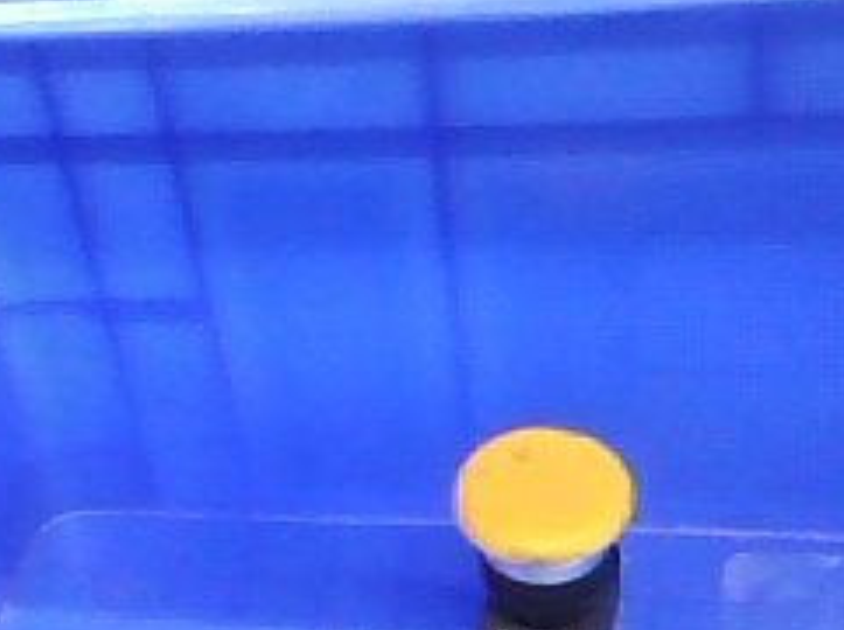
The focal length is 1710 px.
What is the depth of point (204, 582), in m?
0.457
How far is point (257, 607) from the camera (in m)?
0.448
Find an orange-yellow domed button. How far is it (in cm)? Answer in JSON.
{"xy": [544, 498], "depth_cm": 36.0}
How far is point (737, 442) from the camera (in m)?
0.417
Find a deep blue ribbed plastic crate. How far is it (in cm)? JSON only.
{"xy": [15, 446], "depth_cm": 46.1}
